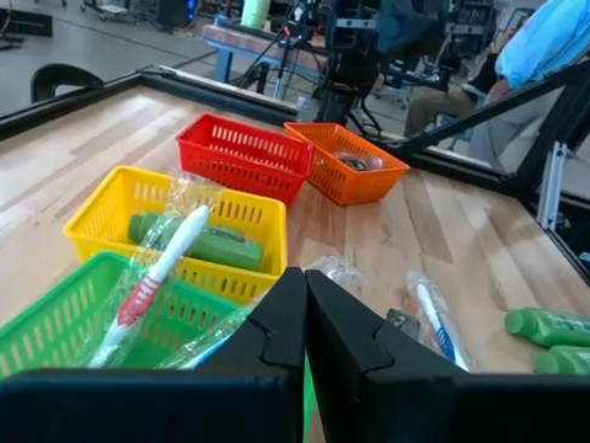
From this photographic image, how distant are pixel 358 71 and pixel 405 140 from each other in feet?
0.538

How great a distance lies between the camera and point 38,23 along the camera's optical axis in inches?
147.61

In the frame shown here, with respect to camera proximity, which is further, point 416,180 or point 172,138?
point 416,180

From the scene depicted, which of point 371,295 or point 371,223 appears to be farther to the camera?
point 371,223

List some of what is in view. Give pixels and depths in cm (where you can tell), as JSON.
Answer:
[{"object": "yellow basket", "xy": [177, 202], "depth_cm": 25.7}, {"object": "clear-wrapped stick", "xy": [162, 261]}, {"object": "green basket", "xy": [54, 339], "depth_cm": 21.0}]

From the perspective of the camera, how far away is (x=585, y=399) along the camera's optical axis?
3.6 centimetres

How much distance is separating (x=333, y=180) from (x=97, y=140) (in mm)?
310

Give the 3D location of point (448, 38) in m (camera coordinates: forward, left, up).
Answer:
(0.490, -0.182, 0.219)

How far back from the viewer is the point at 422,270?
1.461ft

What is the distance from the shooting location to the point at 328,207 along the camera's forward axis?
1.690ft

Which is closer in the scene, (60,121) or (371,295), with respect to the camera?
(371,295)

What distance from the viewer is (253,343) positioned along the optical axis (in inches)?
2.57

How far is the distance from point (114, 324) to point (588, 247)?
0.841m

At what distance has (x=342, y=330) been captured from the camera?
0.072m

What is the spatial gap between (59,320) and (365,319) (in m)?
0.202

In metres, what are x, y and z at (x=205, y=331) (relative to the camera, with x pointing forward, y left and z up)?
(0.237, 0.054, -0.067)

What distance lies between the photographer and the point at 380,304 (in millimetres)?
373

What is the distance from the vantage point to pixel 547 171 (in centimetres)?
69.6
